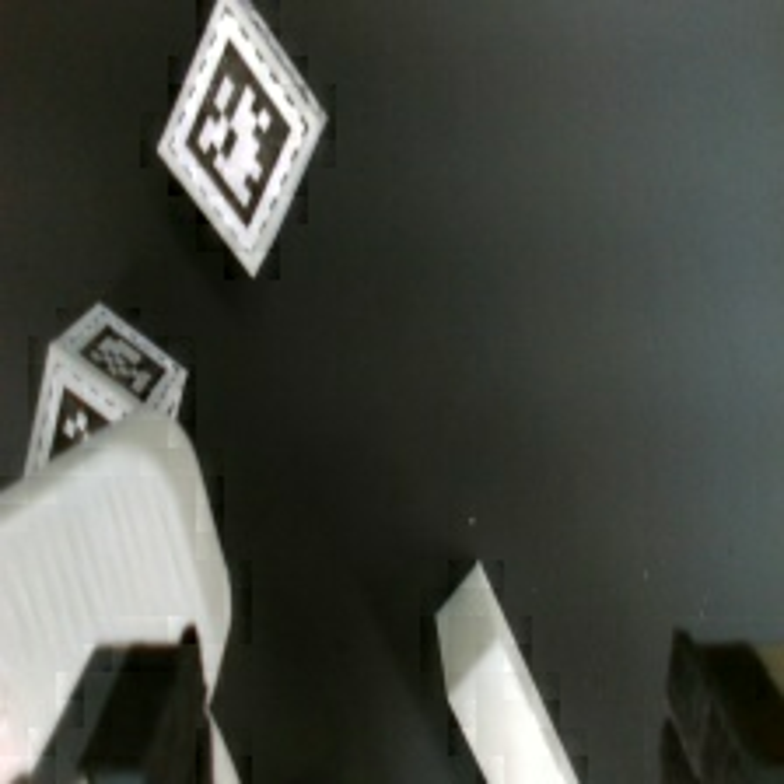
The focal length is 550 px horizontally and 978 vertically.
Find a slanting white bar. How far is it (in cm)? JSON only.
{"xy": [495, 705], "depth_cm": 18.0}
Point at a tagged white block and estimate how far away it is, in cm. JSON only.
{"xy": [243, 127], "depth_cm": 14.8}
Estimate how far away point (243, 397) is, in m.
0.190
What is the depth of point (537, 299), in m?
0.191
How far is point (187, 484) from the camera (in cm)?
10.3
